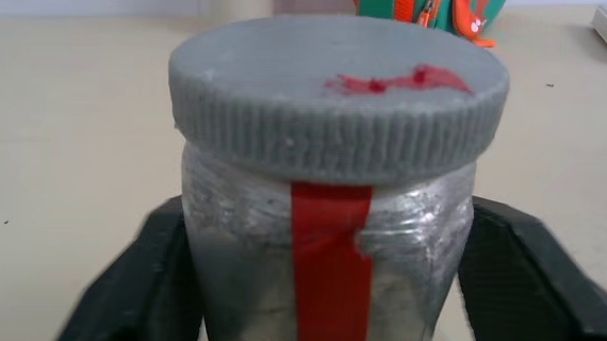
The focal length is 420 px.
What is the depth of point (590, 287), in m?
0.06
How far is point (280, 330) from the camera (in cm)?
6.5
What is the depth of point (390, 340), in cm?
6.7
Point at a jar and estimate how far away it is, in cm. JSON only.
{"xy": [309, 250], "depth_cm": 5.8}
